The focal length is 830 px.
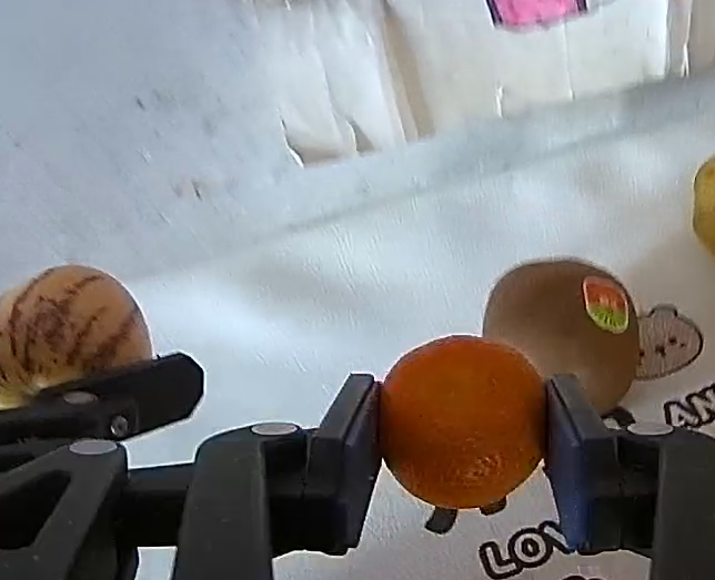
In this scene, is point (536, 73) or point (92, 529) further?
point (536, 73)

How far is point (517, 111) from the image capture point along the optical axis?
0.368 metres

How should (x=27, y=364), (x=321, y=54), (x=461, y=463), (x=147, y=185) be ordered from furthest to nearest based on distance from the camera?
(x=147, y=185), (x=321, y=54), (x=27, y=364), (x=461, y=463)

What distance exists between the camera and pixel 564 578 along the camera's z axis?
10.14 inches

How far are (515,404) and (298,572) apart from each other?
0.176m

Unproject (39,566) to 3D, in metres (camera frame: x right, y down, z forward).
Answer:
(-0.029, 0.025, 0.069)

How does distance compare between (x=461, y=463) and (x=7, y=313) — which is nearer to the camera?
(x=461, y=463)

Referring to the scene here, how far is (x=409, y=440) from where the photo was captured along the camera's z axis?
0.448ft

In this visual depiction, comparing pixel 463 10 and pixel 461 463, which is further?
pixel 463 10

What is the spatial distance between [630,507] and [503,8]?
11.51 inches

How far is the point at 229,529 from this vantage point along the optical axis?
78mm

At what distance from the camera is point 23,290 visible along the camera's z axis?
9.01 inches

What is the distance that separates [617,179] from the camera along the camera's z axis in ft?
1.254

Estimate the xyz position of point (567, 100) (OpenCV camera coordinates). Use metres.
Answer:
(0.101, -0.091, 0.386)

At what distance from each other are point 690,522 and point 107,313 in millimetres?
185

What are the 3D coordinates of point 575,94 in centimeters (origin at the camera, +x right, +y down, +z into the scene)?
(10.1, -9.1, 37.1)

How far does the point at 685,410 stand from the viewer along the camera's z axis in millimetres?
288

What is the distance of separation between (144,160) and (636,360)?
0.765 ft

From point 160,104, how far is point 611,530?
1.000 feet

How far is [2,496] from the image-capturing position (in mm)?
84

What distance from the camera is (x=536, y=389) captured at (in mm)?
136

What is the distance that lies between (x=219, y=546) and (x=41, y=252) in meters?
0.355

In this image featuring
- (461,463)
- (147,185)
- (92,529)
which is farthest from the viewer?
(147,185)
